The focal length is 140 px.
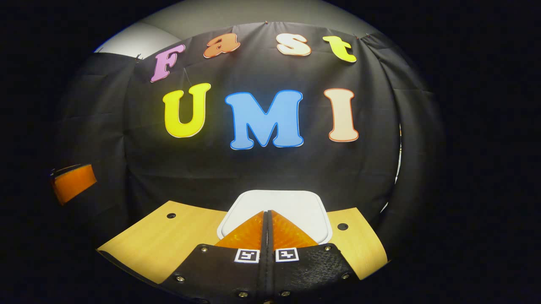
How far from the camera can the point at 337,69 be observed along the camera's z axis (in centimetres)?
50.3

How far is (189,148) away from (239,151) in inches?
9.97

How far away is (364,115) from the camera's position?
21.49 inches

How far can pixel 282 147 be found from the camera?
1.939 feet

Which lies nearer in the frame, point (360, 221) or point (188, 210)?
point (360, 221)

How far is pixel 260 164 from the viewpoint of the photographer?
0.612 metres

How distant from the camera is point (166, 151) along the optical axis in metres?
0.575

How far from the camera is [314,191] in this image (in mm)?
638

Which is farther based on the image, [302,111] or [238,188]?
[238,188]

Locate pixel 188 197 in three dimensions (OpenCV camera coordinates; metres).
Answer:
(-0.466, 0.277, 0.647)

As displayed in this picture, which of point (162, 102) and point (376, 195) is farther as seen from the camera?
point (376, 195)

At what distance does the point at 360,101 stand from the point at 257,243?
0.774 meters

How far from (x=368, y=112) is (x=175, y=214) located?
3.865 ft

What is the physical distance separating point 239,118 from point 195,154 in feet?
0.965

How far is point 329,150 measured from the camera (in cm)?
59.3

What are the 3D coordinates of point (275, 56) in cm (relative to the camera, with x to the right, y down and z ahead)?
(3.4, -55.8, 49.9)

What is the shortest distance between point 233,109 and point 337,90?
506 millimetres

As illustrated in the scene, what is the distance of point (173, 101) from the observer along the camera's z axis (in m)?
0.495

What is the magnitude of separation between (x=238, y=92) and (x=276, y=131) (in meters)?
0.265

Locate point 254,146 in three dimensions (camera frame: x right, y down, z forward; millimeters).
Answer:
(-63, -45, 590)

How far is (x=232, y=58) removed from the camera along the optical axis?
19.40 inches
